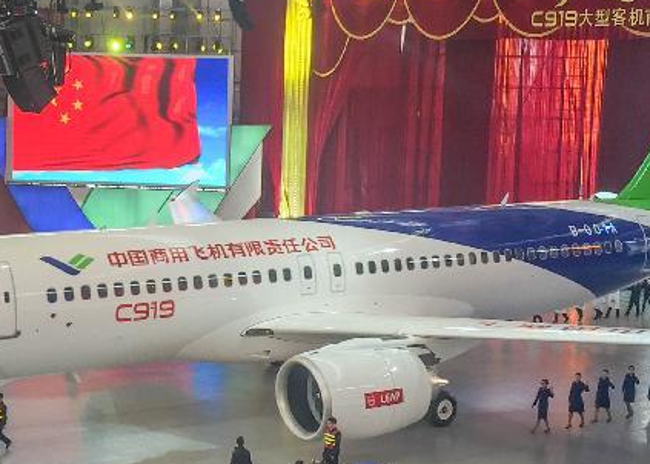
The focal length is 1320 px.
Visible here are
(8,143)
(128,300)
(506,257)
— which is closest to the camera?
(128,300)

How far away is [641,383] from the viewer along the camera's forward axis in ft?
87.6

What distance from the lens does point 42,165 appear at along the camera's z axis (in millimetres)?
39244

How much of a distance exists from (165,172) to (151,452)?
68.5ft

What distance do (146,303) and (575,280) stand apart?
9964 mm

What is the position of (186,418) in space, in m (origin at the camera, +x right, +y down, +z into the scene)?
(-2.41, 3.27, 22.88)

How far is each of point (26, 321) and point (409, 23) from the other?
21.1 meters

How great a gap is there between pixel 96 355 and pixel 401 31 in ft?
69.9

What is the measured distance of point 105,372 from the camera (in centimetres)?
2658

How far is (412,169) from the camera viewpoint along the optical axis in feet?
132

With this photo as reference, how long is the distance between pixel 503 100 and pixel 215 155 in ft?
28.9

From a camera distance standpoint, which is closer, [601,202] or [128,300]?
[128,300]

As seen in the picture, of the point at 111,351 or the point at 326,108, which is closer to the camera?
the point at 111,351

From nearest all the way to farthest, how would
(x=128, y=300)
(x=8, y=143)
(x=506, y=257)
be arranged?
(x=128, y=300)
(x=506, y=257)
(x=8, y=143)

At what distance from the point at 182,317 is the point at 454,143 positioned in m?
19.0

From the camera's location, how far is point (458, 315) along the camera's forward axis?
25.8m

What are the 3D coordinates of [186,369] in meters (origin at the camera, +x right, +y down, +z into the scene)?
(-2.85, 2.84, 27.05)

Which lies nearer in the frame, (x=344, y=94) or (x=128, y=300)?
(x=128, y=300)

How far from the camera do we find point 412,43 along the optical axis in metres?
40.0

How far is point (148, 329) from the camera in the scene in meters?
21.6

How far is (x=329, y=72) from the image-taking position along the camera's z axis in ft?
138

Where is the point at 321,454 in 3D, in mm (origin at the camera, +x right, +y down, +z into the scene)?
(-49, 3507, 20806)

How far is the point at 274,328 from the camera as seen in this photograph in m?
22.7
